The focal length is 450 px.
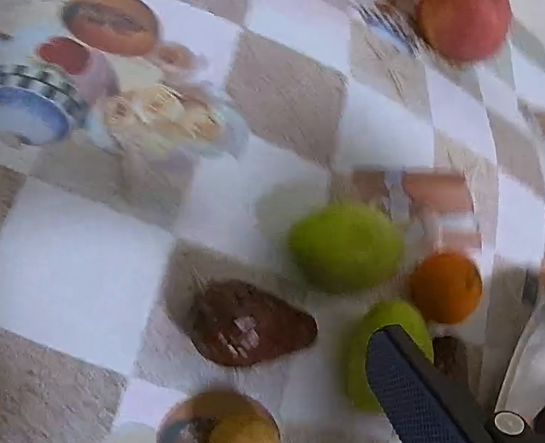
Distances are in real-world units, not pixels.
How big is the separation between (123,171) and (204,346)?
0.265ft

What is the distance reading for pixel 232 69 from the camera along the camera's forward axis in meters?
0.221

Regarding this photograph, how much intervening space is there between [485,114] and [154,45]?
24.9cm

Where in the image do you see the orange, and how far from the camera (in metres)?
(446, 285), 0.210 metres

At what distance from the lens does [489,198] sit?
281 mm

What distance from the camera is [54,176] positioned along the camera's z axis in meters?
0.168

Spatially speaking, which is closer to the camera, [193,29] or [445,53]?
[193,29]

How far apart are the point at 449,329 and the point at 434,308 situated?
0.037 meters

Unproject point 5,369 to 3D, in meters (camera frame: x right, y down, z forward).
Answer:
(-0.094, 0.056, 0.138)

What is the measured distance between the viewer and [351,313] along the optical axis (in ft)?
0.699

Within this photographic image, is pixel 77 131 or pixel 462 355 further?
pixel 462 355

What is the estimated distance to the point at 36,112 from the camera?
0.563 ft

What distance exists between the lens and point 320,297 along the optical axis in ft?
0.681

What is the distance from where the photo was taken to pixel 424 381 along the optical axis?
92 millimetres

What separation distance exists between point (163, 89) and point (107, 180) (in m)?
0.054

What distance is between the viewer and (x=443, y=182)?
0.263m

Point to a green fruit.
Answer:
[358,358]

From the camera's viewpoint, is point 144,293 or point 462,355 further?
point 462,355

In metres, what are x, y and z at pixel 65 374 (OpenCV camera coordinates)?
(-0.074, 0.058, 0.148)
